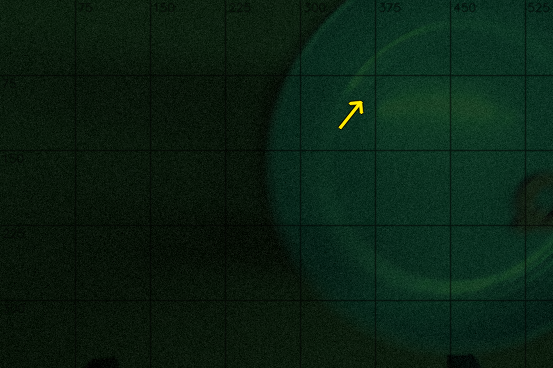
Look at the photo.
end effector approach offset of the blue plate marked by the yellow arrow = 13 centimeters
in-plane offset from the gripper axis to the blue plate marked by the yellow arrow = right by 3 centimeters, up by 8 centimeters
